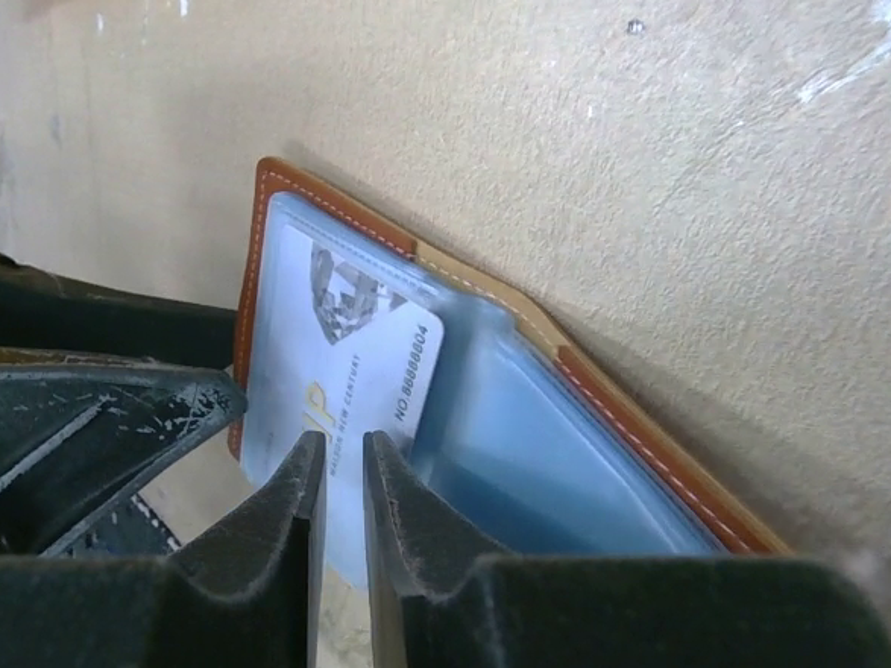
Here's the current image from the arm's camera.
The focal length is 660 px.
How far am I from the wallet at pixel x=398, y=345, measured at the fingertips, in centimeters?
about 2.5 centimeters
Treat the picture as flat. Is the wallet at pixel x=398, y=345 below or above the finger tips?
above
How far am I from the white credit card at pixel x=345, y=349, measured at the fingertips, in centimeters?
about 2.3 centimeters
